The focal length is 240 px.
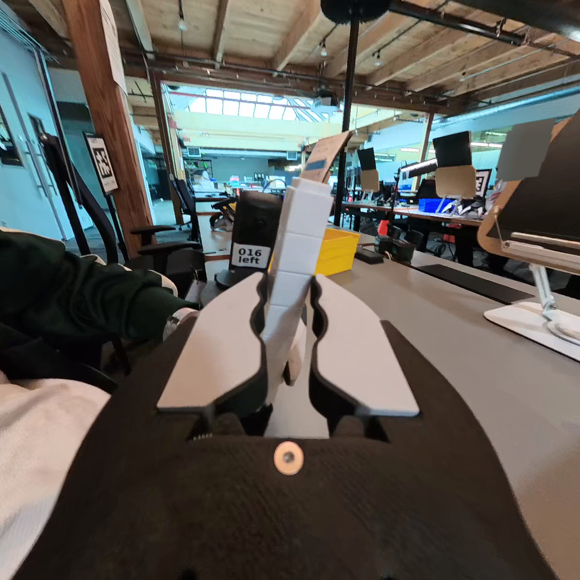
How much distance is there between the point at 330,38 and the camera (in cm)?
436.6

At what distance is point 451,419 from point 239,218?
0.700ft

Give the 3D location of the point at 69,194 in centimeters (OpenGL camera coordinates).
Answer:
(-61.2, 26.5, -67.6)

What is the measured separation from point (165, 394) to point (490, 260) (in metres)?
2.411

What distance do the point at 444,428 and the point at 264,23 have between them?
5961 millimetres

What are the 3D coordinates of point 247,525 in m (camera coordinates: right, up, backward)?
(-0.007, -0.040, -0.042)

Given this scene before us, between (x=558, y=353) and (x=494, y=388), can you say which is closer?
(x=494, y=388)

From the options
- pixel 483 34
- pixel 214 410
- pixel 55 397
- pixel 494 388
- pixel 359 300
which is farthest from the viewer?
pixel 483 34

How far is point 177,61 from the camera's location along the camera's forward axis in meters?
4.682

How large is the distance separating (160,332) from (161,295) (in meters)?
0.050

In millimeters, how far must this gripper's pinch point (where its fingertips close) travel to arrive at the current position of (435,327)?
387

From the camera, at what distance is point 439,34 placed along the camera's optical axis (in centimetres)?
427.8

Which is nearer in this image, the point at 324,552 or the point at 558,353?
the point at 324,552

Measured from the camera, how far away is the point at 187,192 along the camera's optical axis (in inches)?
94.67

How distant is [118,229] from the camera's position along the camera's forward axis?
1.510 m

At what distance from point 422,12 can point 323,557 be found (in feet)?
16.759

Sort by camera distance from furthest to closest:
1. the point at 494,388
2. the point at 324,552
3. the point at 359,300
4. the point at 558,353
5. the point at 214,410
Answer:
the point at 558,353 → the point at 494,388 → the point at 359,300 → the point at 214,410 → the point at 324,552

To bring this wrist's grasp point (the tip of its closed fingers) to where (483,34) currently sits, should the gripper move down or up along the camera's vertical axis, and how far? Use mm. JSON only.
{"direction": "up", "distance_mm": 3751}

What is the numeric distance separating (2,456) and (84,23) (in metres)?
2.036

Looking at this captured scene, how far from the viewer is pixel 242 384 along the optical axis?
69 mm

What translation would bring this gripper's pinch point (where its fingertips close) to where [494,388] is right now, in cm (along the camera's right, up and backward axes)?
(25.2, -12.9, -15.4)

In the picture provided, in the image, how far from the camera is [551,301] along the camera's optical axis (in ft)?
1.479

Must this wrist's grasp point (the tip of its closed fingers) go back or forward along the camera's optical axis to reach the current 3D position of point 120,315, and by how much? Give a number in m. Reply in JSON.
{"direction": "forward", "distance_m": 0.173}

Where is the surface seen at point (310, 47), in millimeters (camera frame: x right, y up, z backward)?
(388, 4550, -4568)

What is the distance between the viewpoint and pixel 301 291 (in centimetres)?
13.1

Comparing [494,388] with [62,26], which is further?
[62,26]

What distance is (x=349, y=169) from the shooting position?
4013 mm
